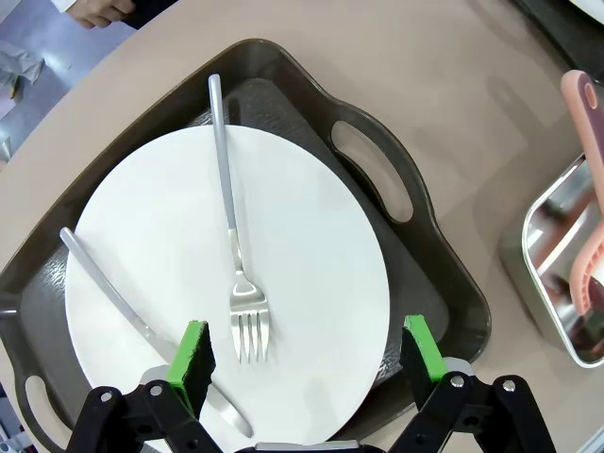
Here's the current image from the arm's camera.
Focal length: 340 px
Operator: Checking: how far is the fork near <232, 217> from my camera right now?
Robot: 228 mm.
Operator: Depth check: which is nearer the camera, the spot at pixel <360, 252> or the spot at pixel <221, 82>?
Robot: The spot at pixel <360, 252>.
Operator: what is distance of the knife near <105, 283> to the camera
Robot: 235 mm.
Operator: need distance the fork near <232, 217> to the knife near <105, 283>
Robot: 118 mm.
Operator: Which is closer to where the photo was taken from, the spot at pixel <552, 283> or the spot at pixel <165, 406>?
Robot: The spot at pixel <165, 406>.
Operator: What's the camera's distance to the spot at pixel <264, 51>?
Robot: 241 mm.
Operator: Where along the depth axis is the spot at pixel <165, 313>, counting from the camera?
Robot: 237 mm.
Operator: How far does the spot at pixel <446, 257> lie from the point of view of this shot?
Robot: 207 mm.
